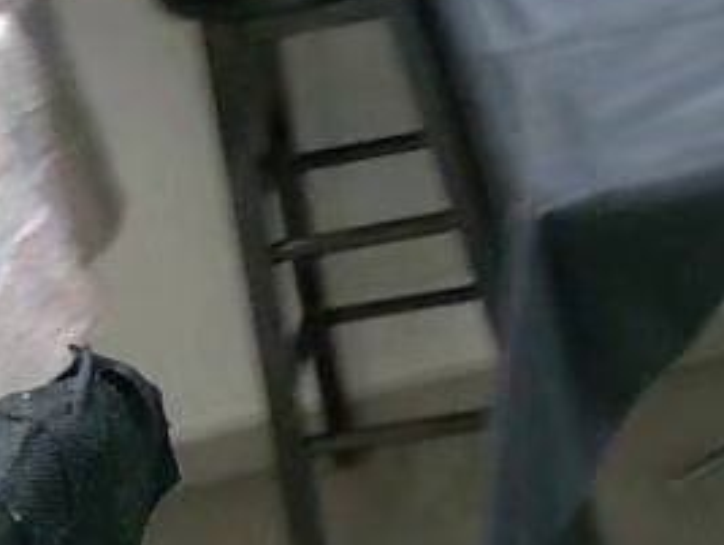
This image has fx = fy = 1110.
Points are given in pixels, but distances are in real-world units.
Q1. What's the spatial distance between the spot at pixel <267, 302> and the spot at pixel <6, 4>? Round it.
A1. Around 32 centimeters.

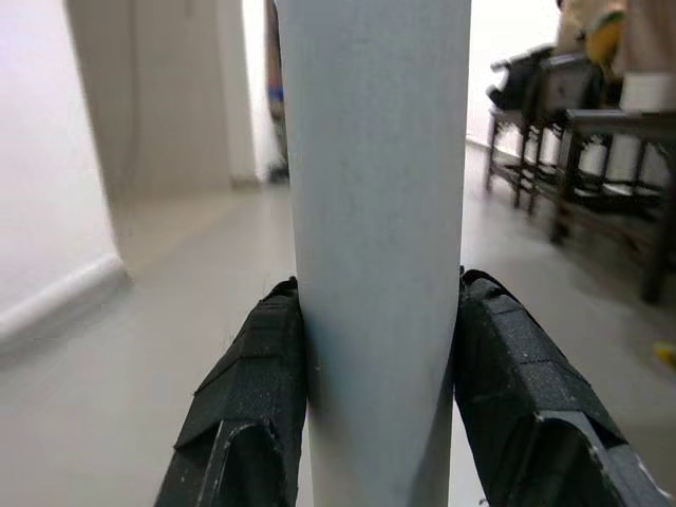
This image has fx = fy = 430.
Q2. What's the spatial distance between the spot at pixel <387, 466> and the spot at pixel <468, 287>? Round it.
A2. Around 4 centimeters.

